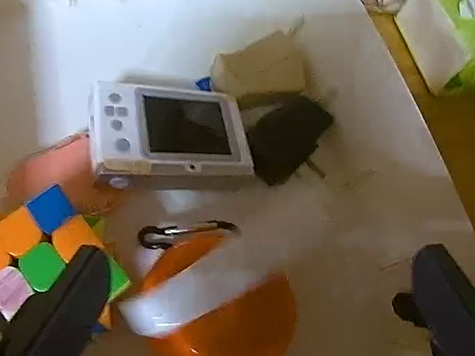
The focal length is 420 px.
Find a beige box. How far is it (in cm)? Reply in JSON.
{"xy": [263, 72], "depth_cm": 27.2}
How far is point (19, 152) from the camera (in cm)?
21.4
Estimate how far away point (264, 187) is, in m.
0.254
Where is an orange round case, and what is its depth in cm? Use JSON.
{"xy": [236, 336], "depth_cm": 16.8}
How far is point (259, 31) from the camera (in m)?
0.309
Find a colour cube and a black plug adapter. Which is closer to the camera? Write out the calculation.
Colour cube: pixel (37, 247), depth ≈ 15.1 cm
Black plug adapter: pixel (291, 137), depth ≈ 25.3 cm
Compare the depths: 15.1 < 25.3
Answer: colour cube
